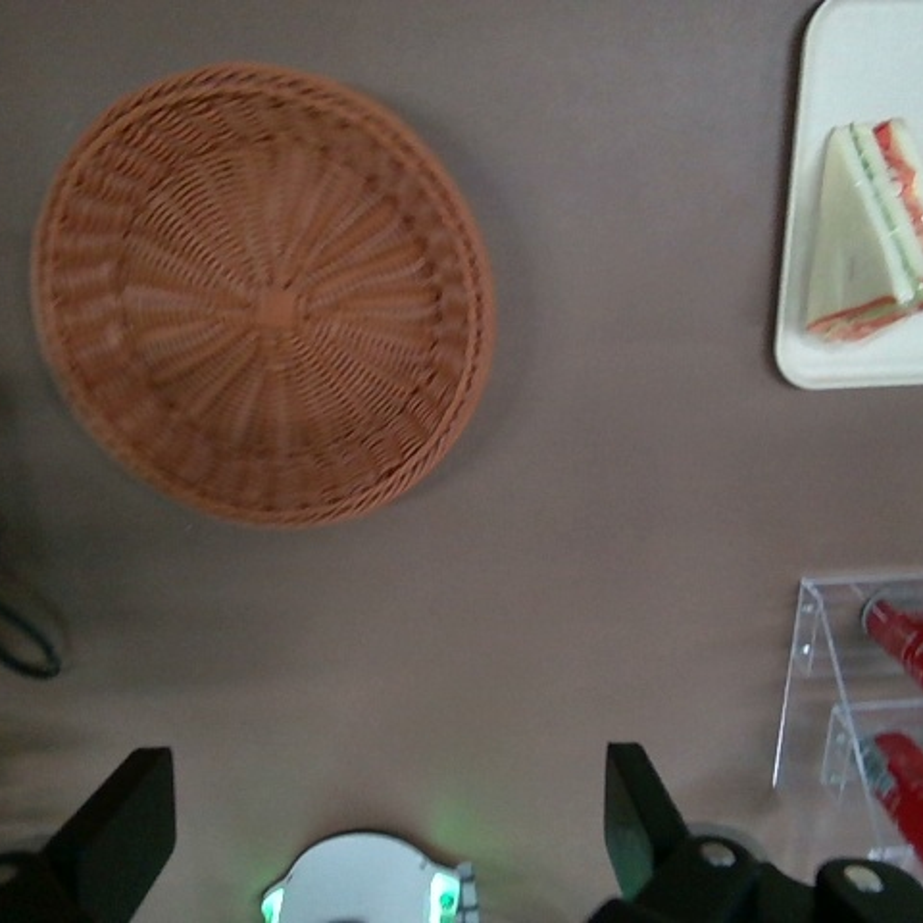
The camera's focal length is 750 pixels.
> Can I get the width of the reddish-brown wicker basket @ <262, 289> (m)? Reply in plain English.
About 0.292m, judging by the image.
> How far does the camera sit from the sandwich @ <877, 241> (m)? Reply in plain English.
I'd say 0.472m.
